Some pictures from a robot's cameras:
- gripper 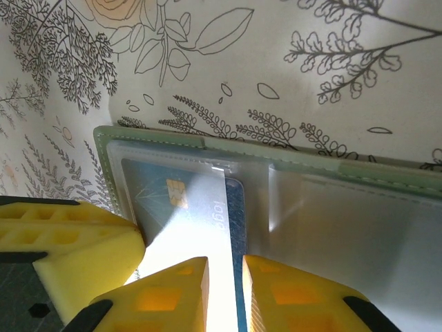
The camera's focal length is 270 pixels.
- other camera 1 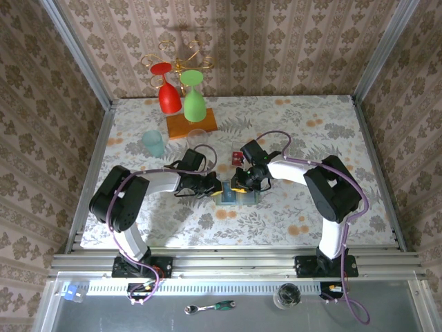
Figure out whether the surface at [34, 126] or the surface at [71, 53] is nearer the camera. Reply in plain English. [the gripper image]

The surface at [71, 53] is the nearer one.

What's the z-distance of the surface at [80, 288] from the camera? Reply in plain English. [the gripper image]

It's roughly 9.4 cm from the lens.

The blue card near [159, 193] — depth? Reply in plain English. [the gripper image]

It's 10.2 cm away.

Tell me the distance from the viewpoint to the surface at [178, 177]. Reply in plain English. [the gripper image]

9.3 cm.

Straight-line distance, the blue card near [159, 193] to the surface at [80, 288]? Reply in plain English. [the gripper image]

4.3 cm or so.

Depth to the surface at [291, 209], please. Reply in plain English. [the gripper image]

Its depth is about 7.7 cm.

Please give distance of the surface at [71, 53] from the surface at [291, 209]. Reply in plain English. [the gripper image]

Close to 11.0 cm.

